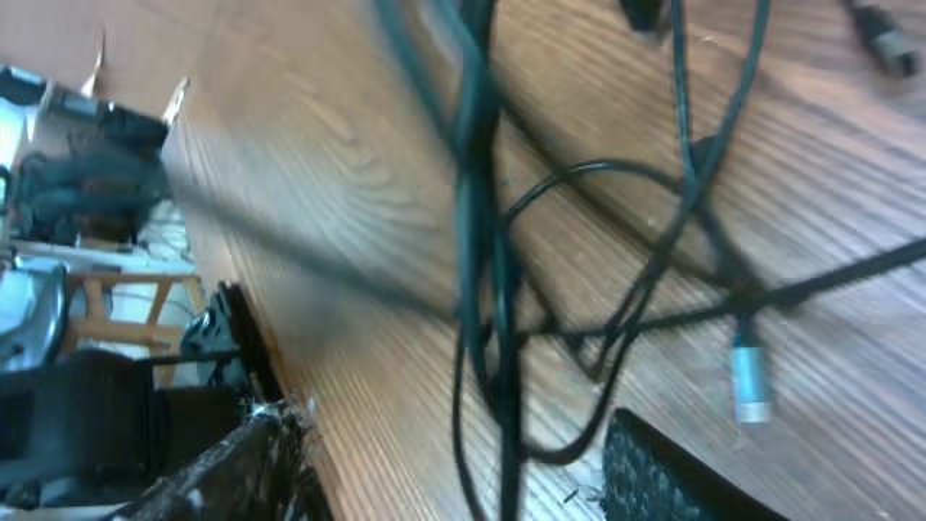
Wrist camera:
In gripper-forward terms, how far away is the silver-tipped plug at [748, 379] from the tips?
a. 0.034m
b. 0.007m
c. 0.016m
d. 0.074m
d.
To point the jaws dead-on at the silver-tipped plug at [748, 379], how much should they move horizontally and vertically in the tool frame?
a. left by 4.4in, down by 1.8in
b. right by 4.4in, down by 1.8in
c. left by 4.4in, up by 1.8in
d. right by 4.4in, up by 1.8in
b.
